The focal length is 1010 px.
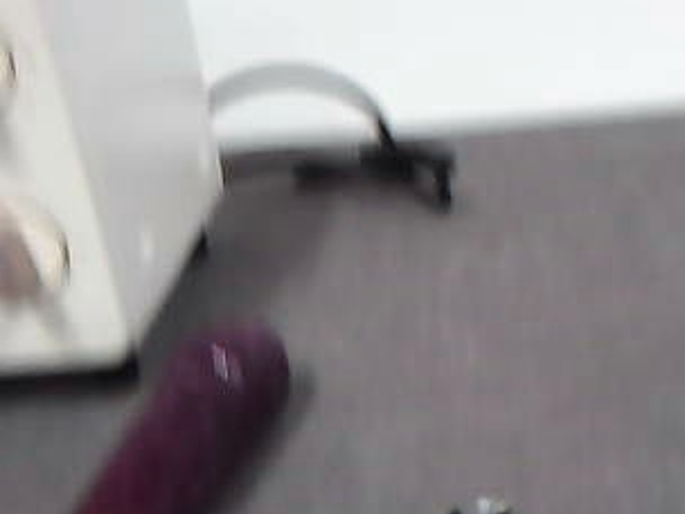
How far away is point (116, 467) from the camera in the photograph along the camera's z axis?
0.347 meters

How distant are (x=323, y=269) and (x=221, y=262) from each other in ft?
0.199

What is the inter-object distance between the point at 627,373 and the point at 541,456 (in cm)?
7.2

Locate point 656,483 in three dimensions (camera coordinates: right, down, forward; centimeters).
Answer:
(11.3, 8.2, 35.1)

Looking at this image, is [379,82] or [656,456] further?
[379,82]

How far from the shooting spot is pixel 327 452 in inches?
15.62

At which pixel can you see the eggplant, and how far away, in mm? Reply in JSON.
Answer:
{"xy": [165, 476], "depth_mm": 346}

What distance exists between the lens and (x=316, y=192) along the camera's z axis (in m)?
0.674

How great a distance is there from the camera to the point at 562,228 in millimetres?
576

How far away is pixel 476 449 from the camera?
1.266 feet

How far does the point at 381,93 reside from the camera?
2.585 feet

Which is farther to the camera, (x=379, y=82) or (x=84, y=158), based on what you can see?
(x=379, y=82)

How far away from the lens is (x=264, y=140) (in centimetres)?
80.1

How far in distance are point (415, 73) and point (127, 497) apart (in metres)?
0.510

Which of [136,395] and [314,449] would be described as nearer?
[314,449]

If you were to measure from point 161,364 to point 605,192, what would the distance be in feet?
0.976

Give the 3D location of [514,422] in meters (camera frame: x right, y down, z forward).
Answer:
(0.069, 0.066, 0.399)

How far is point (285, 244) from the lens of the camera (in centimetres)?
59.7
